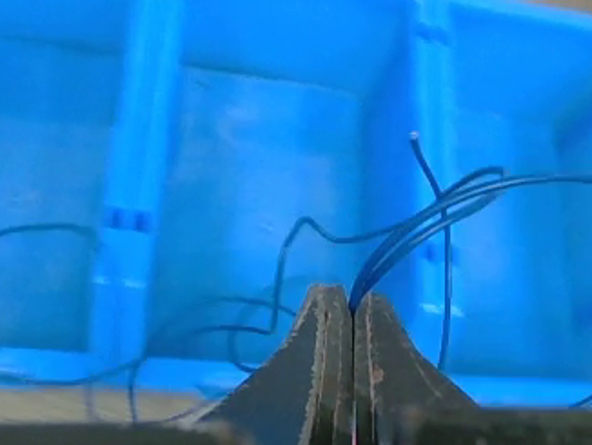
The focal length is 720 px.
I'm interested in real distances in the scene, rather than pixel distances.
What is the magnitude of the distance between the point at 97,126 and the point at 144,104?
122mm

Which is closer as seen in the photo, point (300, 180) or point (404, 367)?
point (404, 367)

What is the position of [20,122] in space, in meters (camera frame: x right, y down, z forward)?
(-0.170, -0.062, 0.460)

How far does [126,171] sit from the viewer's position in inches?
13.50

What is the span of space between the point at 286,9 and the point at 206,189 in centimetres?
12.3

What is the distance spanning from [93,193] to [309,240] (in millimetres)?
136

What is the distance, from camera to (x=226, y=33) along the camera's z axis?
454 mm

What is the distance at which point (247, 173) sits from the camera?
1.551ft

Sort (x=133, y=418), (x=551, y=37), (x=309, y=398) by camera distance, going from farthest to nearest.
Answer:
(x=551, y=37)
(x=133, y=418)
(x=309, y=398)

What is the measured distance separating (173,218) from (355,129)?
14.0 cm

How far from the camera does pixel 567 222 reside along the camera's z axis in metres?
0.491

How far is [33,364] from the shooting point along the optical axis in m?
0.360

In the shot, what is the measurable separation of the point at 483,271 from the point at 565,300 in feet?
0.202

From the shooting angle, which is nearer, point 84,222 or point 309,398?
point 309,398

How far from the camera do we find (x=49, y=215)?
442mm

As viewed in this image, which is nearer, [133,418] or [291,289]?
[133,418]

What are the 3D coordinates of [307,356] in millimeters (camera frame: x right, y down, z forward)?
(2, 19, 103)

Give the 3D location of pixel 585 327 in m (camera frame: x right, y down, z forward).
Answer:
(0.190, 0.069, 0.453)

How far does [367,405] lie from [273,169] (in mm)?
397

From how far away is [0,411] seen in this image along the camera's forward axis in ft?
1.317

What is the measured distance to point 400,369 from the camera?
0.316 feet

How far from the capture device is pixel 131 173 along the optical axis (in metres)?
0.343

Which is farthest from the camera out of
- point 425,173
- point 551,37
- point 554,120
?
point 554,120
